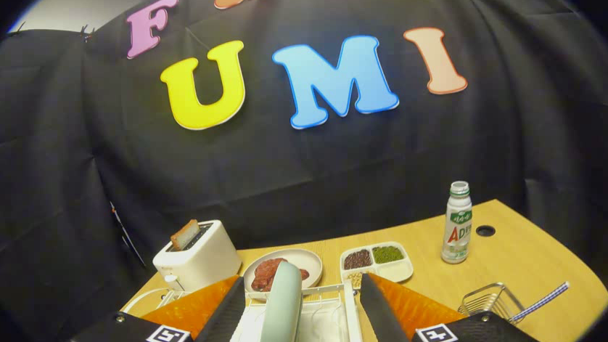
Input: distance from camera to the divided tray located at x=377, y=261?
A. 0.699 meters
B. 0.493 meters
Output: B.
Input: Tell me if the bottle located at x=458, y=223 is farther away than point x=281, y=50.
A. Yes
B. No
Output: B.
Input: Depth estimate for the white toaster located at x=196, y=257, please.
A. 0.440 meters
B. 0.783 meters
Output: A.
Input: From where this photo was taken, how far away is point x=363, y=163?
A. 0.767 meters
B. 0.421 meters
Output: A.
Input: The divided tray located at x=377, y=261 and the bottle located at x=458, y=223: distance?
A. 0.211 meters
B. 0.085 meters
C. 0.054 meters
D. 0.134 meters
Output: A.
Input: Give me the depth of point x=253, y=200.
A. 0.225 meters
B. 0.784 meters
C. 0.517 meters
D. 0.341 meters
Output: B.
